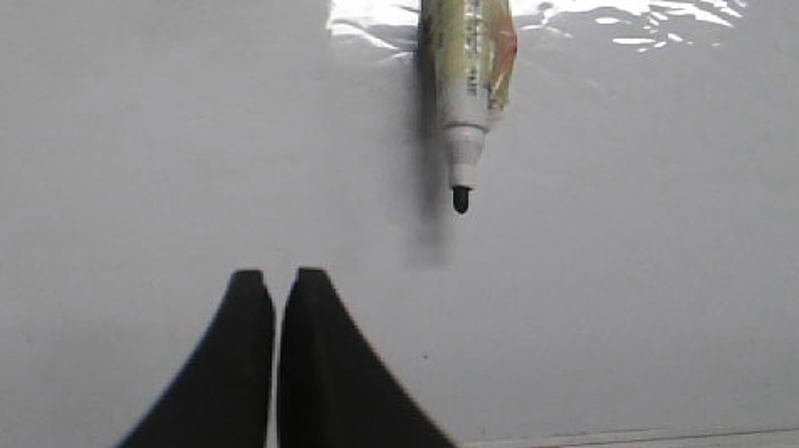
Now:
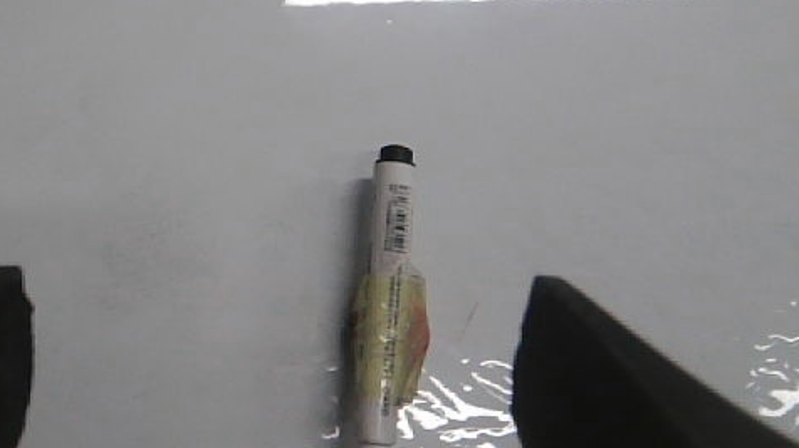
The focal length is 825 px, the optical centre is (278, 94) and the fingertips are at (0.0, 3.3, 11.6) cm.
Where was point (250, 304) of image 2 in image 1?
[311, 25]
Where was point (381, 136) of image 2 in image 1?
out of view
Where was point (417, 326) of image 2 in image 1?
[501, 21]
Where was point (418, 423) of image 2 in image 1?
[511, 140]
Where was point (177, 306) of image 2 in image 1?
[230, 29]
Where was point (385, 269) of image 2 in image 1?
out of view
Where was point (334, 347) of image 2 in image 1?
[409, 65]
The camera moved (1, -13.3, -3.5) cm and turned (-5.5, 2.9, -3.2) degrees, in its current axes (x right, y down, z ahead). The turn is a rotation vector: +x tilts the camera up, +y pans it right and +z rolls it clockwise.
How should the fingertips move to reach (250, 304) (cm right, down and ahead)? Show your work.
Match in image 1: (311, 25)
Lens distortion: small
Without the rotation = (311, 25) rotated by (5.5, -2.9, 3.2) degrees = (275, -55)
Shift in y = -55 − 304 = -359 px
Pixels from centre = -55 − 94 = -149 px
Depth = (focal length × move down − pixels from centre × move ahead) ÷ shift = (825 × (-13.3) − (-149) × (-3.5)) ÷ (-359) = (-10972.5 − 521.5) ÷ (-359) = -11494 ÷ (-359) = 32.0 cm
Right of the camera = (x − centre x) × depth ÷ focal length = (250 − 278) × 32.0 ÷ 825 = -1.1 cm
Down from the camera = (y − centre y) × depth ÷ focal length = (304 − 94) × 32.0 ÷ 825 = 8.1 cm
Offset = (right, down, depth) − fingertips = (-1.1, 8.1, 32.0) − (0.0, 3.3, 11.6) = (-1.1, 4.8, 20.4) cm
Between the fingers? no
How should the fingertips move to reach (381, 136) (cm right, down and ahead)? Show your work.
Match in image 1: out of view, so can't triangulate
Estimated depth ≈ 34.1 cm
Right of the camera = (x − centre x) × depth ÷ focal length = (381 − 278) × 34.1 ÷ 825 = 4.3 cm
Down from the camera = (y − centre y) × depth ÷ focal length = (136 − 94) × 34.1 ÷ 825 = 1.7 cm
Offset = (right, down, depth) − fingertips = (4.3, 1.7, 34.1) − (0.0, 3.3, 11.6) = (4.3, -1.6, 22.5) cm
Between the fingers? no
